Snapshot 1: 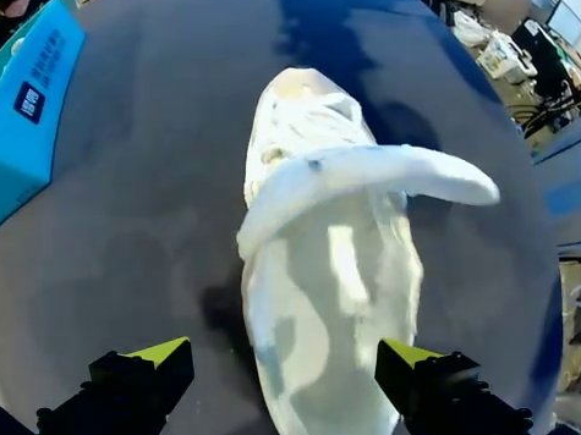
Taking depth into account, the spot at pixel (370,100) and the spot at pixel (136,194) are 10 inches apart.
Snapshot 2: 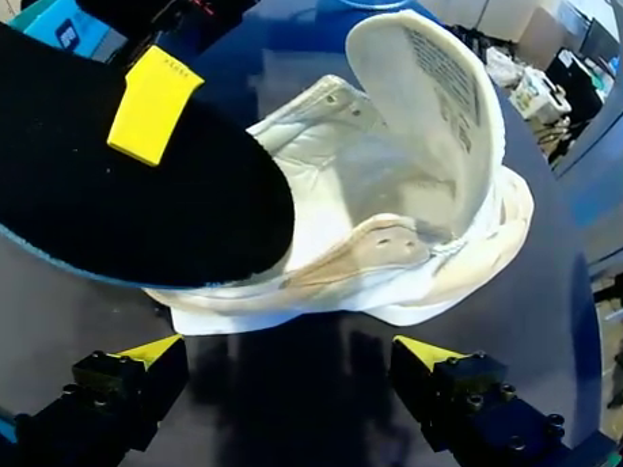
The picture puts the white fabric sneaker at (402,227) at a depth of 4 inches.
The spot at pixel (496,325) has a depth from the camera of 8 inches.
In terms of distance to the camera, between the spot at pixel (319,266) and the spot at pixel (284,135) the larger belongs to the spot at pixel (284,135).
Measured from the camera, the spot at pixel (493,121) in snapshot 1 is 10 inches away.
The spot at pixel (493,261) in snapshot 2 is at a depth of 6 inches.
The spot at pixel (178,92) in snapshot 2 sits 3 inches from the camera.
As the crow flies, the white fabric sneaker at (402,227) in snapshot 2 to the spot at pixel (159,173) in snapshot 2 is 3 inches.
